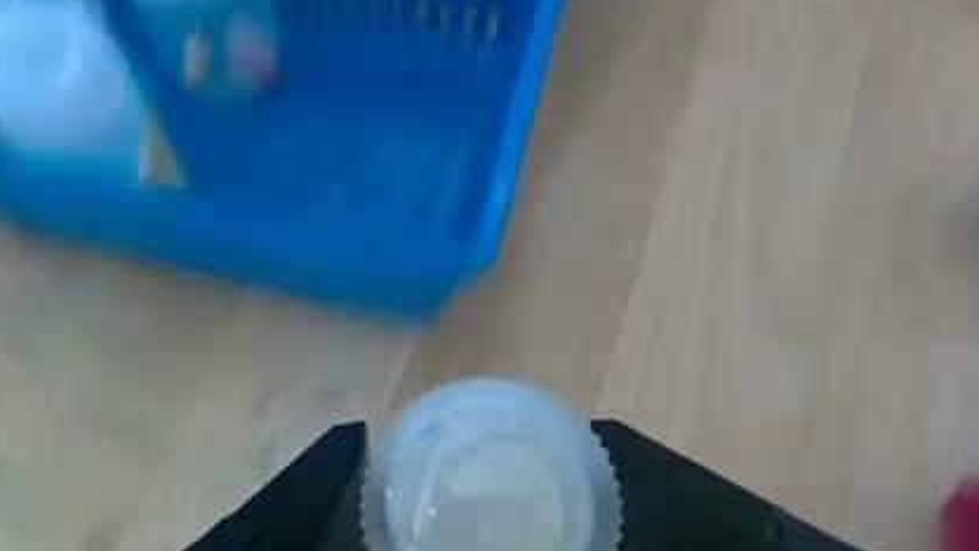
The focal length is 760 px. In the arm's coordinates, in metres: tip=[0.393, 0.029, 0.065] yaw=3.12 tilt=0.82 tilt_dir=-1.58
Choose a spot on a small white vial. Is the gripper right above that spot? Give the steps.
Small white vial: at (490, 512)
Going straight down, the gripper lands at: (479, 446)
Offset right in the image ≈ -0.001 m
Offset up in the image ≈ -0.014 m
Image right, in the arm's axes = (cos(yaw), sin(yaw)) = (cos(3.12), sin(3.12)) = (-1.000, 0.022)
Image up, in the arm's axes = (-sin(yaw), cos(yaw)) = (-0.022, -1.000)
Move = offset right × image right + offset up × image up = -0.001 × (-1.000, 0.022) + (-0.014) × (-0.022, -1.000) = (0.001, 0.014) m
Target = tip + move = (0.393, 0.029) + (0.001, 0.014) = (0.394, 0.043) m
Length of the move = √(0.001² + 0.014²) = 0.014 m
Lined up (within 0.02 m)? 0.014 < 0.02, so yes
